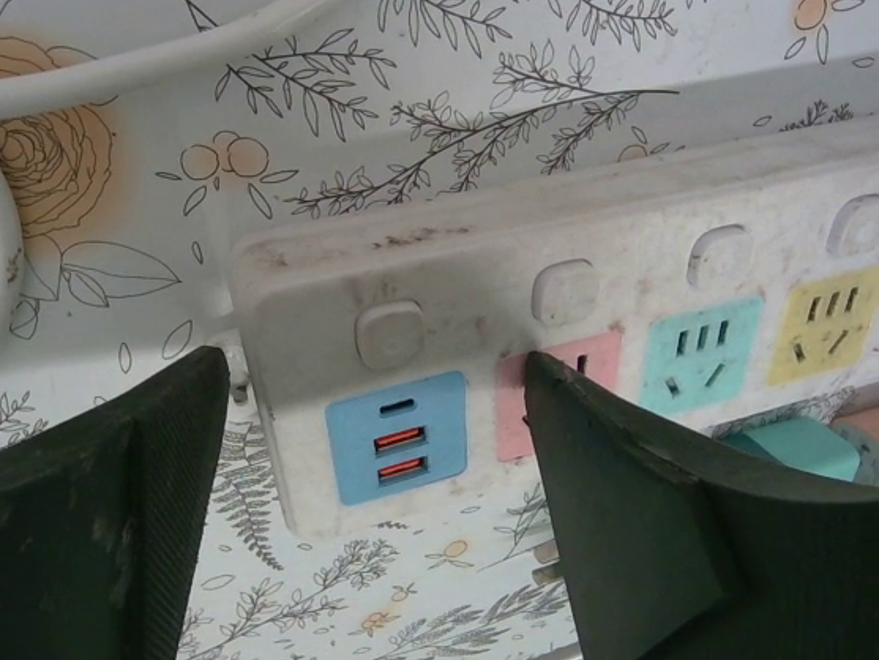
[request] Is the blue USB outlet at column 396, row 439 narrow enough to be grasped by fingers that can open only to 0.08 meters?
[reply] yes
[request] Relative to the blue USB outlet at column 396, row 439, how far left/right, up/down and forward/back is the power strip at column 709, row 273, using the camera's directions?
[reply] right: 0.077 meters, up: 0.041 meters, back: 0.001 meters
